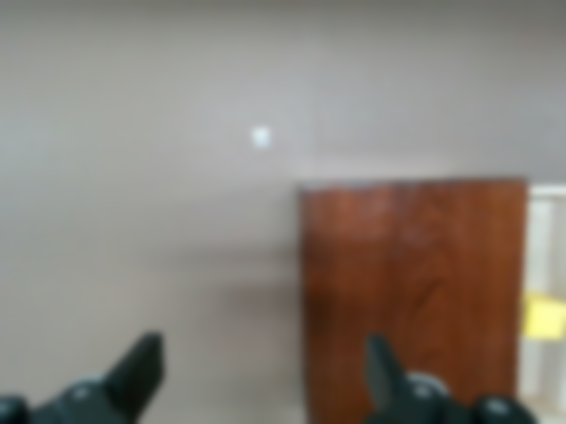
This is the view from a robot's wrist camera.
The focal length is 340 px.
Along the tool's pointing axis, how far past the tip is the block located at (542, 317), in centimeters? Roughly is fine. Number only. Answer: 27
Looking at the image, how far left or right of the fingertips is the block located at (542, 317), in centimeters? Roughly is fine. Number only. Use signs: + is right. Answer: 34
